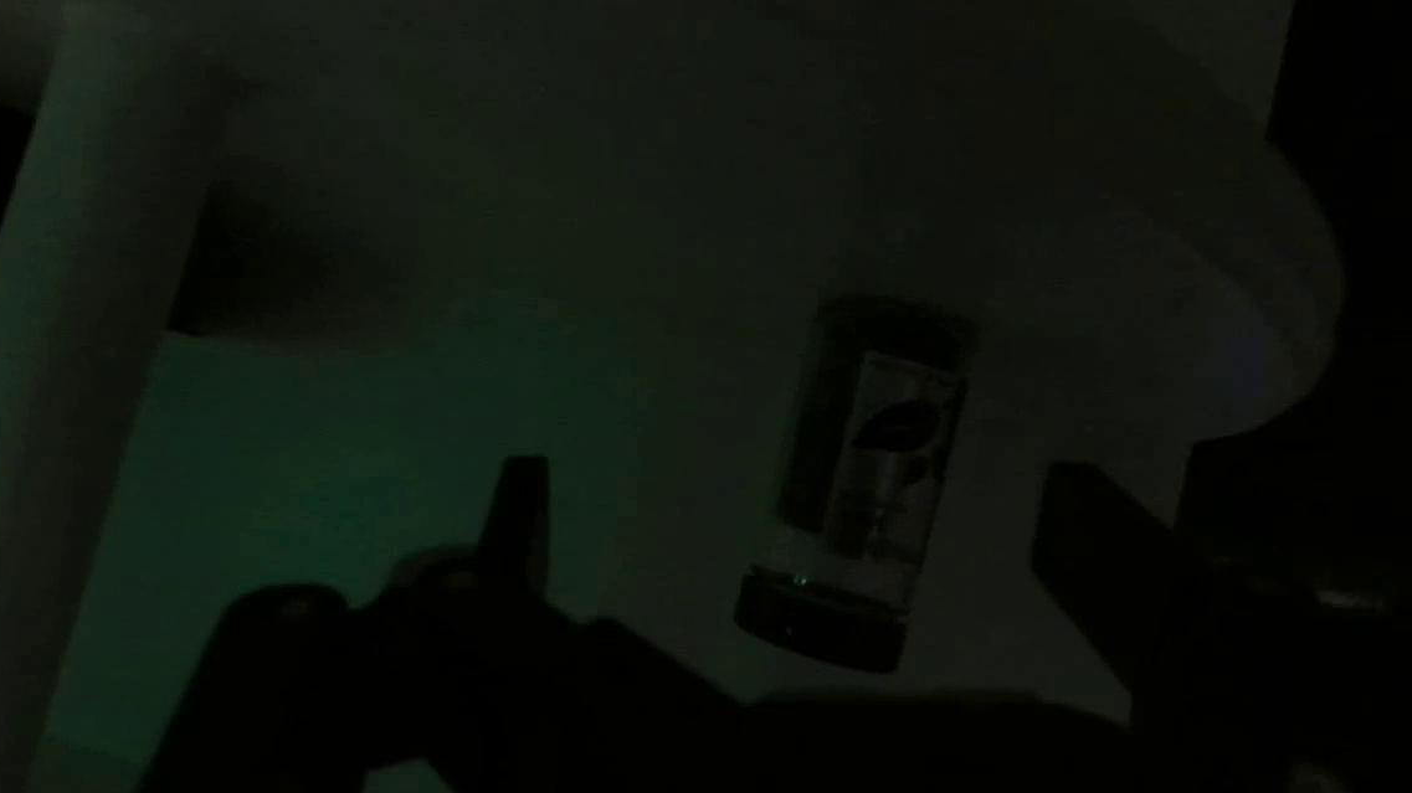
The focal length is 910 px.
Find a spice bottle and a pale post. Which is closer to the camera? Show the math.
Spice bottle: pixel (878, 482), depth ≈ 22.0 cm
Pale post: pixel (72, 334), depth ≈ 16.8 cm
Compare the depths: 16.8 < 22.0
Answer: pale post
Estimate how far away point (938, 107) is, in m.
0.121
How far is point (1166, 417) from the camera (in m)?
0.282
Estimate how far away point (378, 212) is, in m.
0.299
